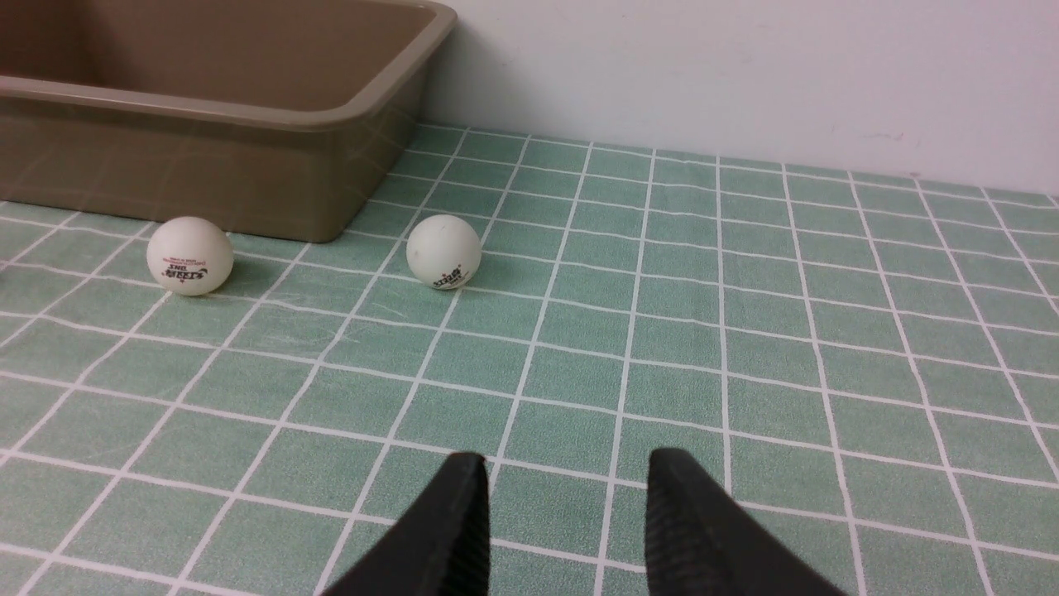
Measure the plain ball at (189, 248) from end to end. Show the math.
Real size: about 3.9 cm
Opposite edges: (189, 217), (189, 295)
Apparent size = 295 - 217 = 78 px
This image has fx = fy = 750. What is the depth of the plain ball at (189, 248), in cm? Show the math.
Depth = focal length * real size / apparent size = 750 * 3.9 / 78 = 37.5 cm
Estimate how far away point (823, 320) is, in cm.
41.4
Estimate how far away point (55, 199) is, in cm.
44.6
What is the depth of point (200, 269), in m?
0.375
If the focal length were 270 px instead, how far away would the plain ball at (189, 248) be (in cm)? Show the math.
Depth = focal length * real size / apparent size = 270 * 3.9 / 78 = 13.5 cm
